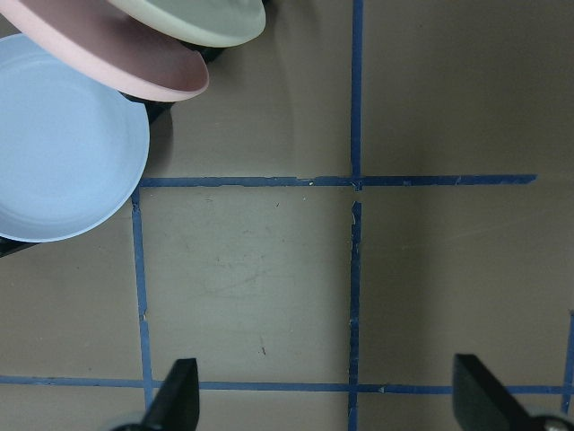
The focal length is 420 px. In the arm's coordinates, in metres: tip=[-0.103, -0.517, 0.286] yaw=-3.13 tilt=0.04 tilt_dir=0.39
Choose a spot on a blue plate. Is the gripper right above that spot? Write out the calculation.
Blue plate: pixel (62, 153)
Going straight down, the gripper lands at: (312, 235)
Offset right in the picture: about -0.256 m
Offset up in the picture: about 0.094 m
Picture right, in the arm's axes = (cos(yaw), sin(yaw)) = (cos(-3.13), sin(-3.13)) = (-1.000, -0.012)
Picture up, in the arm's axes = (-sin(yaw), cos(yaw)) = (0.012, -1.000)
Move = offset right * picture right + offset up * picture up = -0.256 * (-1.000, -0.012) + 0.094 * (0.012, -1.000) = (0.257, -0.091) m
Goal = tip + move = (-0.103, -0.517) + (0.257, -0.091) = (0.154, -0.608) m
Length of the move = sqrt(0.257^2 + (-0.091)^2) = 0.273 m
Lined up (within 0.02 m)? 0.273 >= 0.02, so no
